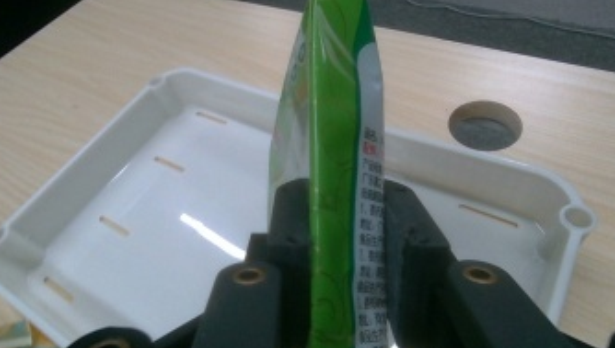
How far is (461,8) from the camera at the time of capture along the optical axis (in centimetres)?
148.3

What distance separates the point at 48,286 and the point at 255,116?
19.3 centimetres

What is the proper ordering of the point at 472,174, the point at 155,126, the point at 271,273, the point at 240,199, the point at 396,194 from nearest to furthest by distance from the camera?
the point at 271,273, the point at 396,194, the point at 472,174, the point at 240,199, the point at 155,126

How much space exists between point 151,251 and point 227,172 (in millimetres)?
79

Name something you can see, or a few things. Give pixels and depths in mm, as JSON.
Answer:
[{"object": "white plastic tray", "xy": [144, 231], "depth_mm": 288}, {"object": "wooden table", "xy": [61, 74], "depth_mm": 439}, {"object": "green snack pouch", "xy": [337, 120], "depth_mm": 81}]

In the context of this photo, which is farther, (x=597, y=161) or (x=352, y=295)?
(x=597, y=161)

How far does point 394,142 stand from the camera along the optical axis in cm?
26.1

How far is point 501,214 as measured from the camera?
0.819 ft

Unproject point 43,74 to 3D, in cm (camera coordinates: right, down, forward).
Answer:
(-29.7, -11.2, 44.5)

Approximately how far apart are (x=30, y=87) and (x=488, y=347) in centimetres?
51.7

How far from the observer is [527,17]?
4.588 ft

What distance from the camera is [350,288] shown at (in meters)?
0.078

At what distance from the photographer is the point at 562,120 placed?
0.960 feet

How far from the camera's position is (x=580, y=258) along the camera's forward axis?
0.231 meters

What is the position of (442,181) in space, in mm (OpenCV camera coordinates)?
(88, 5, 262)

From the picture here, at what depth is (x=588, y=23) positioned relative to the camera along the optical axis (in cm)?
134.4

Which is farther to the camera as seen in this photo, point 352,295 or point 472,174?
point 472,174

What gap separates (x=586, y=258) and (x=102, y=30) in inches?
20.83
